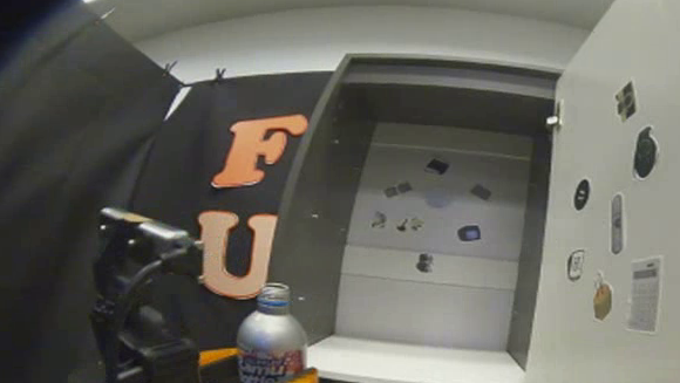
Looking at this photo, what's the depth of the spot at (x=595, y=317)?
Seen from the camera, the spot at (x=595, y=317) lies at a depth of 23.0 cm.

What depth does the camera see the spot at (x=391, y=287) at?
Seen from the camera, the spot at (x=391, y=287) lies at a depth of 77.2 cm.

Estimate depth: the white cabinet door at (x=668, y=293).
The white cabinet door at (x=668, y=293) sits 13.5 cm from the camera.

